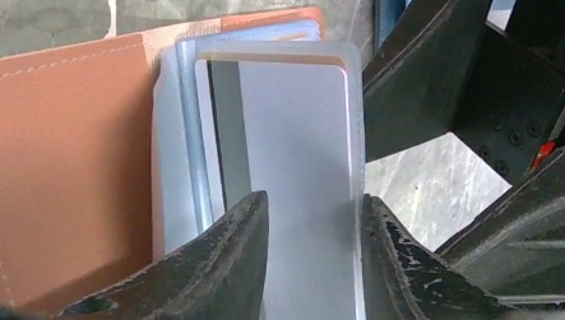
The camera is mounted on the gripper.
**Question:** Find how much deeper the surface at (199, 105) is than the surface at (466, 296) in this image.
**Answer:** Approximately 8.3 centimeters.

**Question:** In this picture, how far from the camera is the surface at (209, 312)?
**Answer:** Approximately 8.5 centimeters.

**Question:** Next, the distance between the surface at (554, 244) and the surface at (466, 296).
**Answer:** Approximately 8.4 centimeters.

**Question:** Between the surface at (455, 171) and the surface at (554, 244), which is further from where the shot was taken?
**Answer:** The surface at (455, 171).

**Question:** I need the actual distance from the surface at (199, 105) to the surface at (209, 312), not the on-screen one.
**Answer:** Approximately 8.7 centimeters.

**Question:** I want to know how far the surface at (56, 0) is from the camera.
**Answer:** Approximately 14.0 centimeters.

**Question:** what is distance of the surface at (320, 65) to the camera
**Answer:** Approximately 13.4 centimeters.

